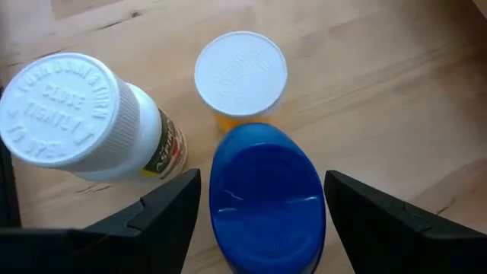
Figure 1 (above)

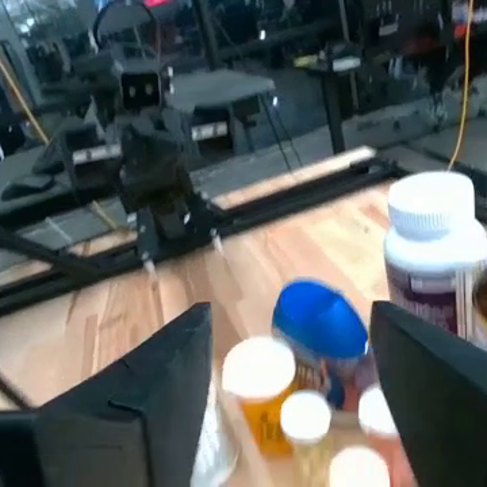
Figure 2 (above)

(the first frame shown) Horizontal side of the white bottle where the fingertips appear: right
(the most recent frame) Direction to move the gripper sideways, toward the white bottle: right.
